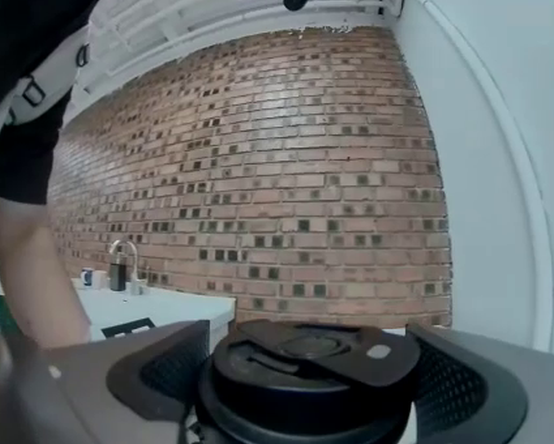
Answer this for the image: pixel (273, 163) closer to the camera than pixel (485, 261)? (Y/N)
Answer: N
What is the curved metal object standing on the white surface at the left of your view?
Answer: It is a tap with a curved spout.
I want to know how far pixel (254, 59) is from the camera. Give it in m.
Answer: The picture puts pixel (254, 59) at a depth of 1.013 meters.
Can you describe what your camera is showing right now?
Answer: My camera shows a black, lid-like object held close between the gripper's fingers, with a person's arm on the left, a white counter with a tap, and a brick wall beside a pale wall behind.
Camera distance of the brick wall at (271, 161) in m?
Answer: The range from the camera to the brick wall at (271, 161) is 0.823 meters.
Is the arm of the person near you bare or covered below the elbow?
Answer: The person's arm is bare below the elbow.
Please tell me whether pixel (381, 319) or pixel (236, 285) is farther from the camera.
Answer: Of pixel (381, 319) and pixel (236, 285), the more remote from the camera is pixel (236, 285).
